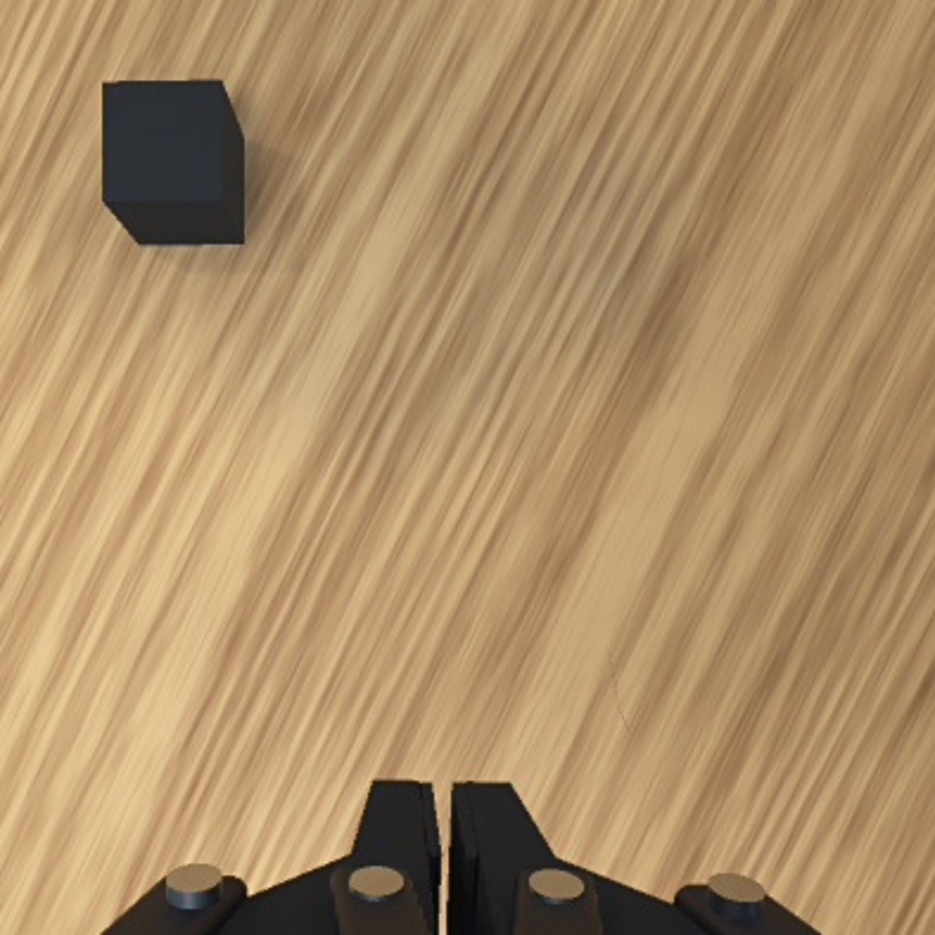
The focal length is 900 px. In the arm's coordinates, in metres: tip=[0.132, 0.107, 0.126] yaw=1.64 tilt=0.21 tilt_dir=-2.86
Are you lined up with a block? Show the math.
Block: pixel (174, 162)
Where the gripper would land: (426, 717)
Offset right in the image: about -0.054 m
Offset up in the image: about 0.116 m
Image right, in the arm's axes = (cos(yaw), sin(yaw)) = (cos(1.64), sin(1.64)) = (-0.069, 0.998)
Image up, in the arm's axes = (-sin(yaw), cos(yaw)) = (-0.998, -0.069)
Move = offset right * image right + offset up * image up = -0.054 * (-0.069, 0.998) + 0.116 * (-0.998, -0.069) = (-0.112, -0.062) m
New position = tip + move = (0.132, 0.107) + (-0.112, -0.062) = (0.020, 0.045) m
Distance to move = sqrt((-0.112)^2 + (-0.062)^2) = 0.128 m
Lined up (within 0.02 m)? 0.128 >= 0.02, so no
